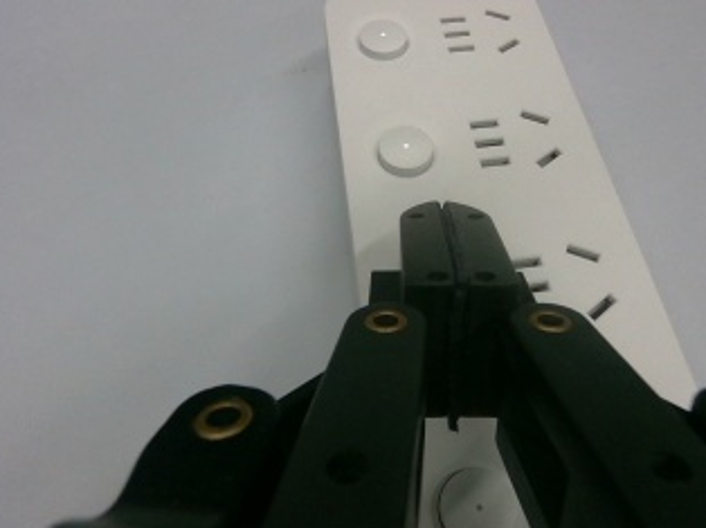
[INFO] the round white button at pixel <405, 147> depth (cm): 12.9
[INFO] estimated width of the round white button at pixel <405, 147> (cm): 1.4
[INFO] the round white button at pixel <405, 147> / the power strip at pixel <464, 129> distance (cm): 1.8
